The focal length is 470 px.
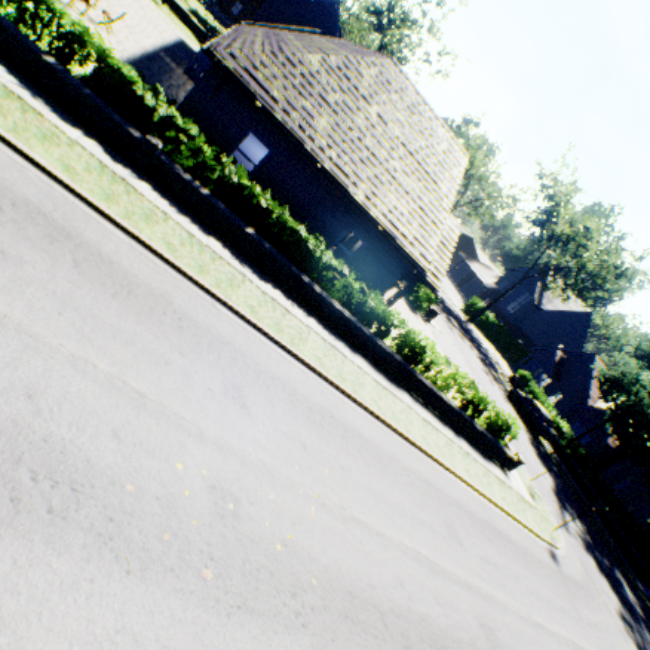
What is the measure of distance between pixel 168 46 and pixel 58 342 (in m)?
27.3

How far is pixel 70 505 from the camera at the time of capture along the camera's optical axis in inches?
220

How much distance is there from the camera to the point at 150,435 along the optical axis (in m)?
7.27

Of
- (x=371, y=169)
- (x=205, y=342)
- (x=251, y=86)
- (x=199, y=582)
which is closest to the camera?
(x=199, y=582)

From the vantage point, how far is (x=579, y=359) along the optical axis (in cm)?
5315

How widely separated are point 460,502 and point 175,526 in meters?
11.5

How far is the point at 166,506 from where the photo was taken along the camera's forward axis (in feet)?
21.8

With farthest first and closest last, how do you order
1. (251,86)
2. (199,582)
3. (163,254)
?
(251,86), (163,254), (199,582)

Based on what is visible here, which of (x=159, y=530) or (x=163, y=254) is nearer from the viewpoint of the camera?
(x=159, y=530)

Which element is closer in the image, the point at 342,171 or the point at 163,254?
the point at 163,254

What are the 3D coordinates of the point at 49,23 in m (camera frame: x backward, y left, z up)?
(-11.77, 6.86, 7.51)

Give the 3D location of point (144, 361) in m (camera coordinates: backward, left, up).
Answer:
(-8.29, 3.19, -0.65)

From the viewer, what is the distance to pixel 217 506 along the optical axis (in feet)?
24.1

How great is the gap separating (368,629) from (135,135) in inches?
504

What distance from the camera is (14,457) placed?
545cm

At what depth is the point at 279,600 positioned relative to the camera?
7.08m

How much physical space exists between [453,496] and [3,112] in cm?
1578

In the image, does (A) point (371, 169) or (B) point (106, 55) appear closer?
(B) point (106, 55)

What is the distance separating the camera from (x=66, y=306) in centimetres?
771

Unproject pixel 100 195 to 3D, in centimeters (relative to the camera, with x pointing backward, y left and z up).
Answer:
(-1069, 511, 294)

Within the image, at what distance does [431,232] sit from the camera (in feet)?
65.1

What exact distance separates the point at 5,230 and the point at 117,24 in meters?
19.9

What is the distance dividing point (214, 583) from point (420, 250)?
15.4 meters
